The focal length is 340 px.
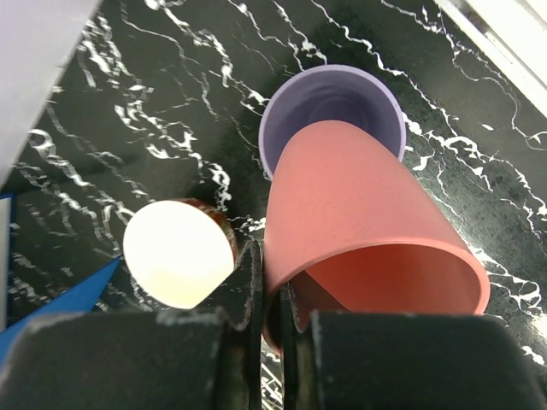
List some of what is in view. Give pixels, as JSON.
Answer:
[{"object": "lavender cup", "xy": [295, 99]}]

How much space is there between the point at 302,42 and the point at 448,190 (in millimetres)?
195

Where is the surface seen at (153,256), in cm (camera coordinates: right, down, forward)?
(-12.7, 4.9, 34.3)

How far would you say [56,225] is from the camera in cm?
42.6

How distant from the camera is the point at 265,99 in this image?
1.070ft

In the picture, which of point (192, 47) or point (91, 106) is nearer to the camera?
point (192, 47)

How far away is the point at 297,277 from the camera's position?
0.102 meters

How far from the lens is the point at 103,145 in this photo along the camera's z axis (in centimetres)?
37.8

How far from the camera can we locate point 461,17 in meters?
0.275

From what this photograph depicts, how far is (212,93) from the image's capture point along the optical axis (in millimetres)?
335

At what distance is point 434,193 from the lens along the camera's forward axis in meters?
0.321

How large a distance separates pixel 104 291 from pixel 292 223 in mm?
419

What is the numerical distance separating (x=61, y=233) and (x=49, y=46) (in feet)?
0.733

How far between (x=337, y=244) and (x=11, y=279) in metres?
0.556

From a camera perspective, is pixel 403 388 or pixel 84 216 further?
pixel 84 216

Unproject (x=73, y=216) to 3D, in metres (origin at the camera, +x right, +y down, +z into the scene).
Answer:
(-0.254, 0.010, 0.415)

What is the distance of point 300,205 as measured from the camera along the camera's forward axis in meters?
0.115

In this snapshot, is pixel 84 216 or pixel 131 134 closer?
pixel 131 134
